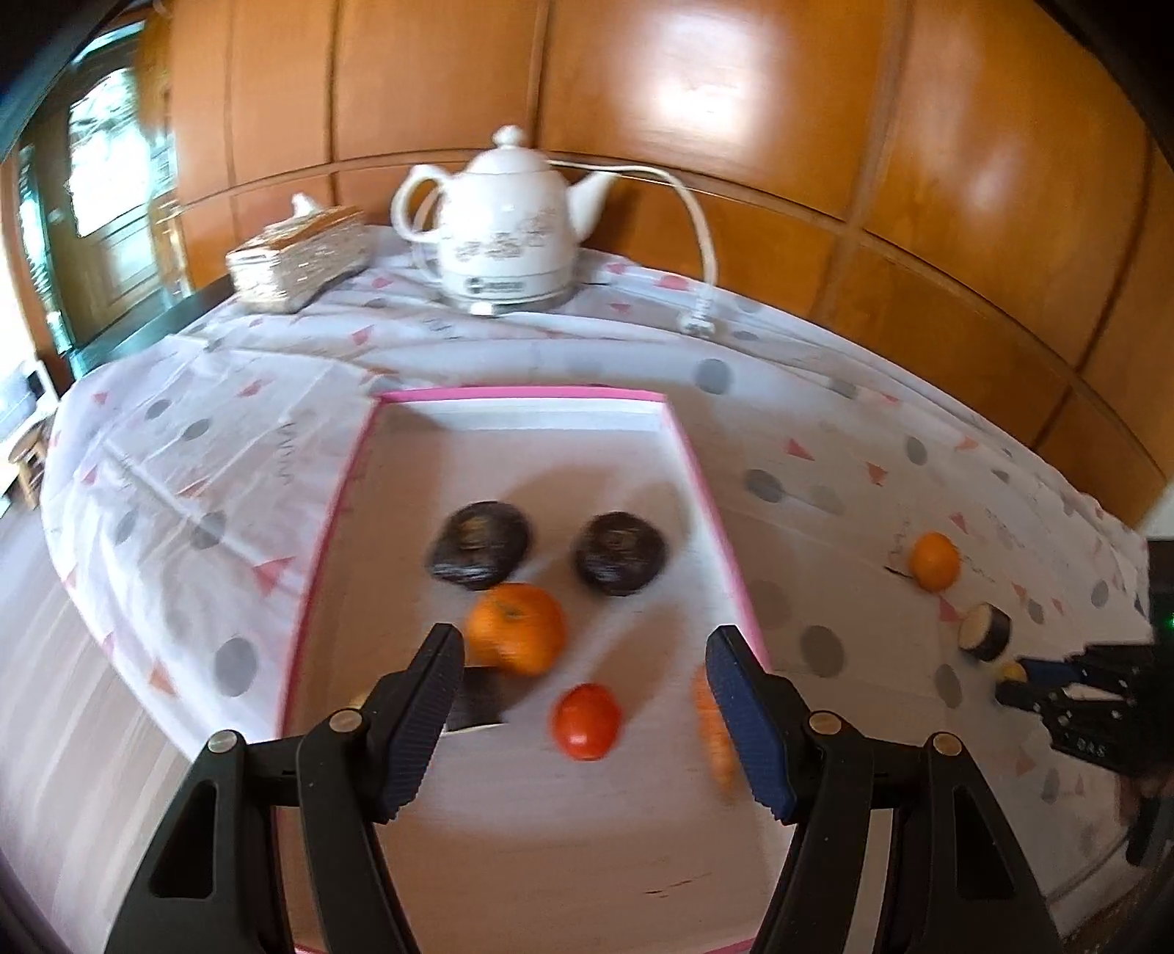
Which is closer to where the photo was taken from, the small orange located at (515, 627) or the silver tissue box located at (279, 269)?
The small orange
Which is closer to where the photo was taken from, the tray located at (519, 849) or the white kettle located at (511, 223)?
The tray
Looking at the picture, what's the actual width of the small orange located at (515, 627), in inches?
~1.5 in
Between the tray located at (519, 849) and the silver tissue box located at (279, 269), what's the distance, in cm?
~57.4 cm
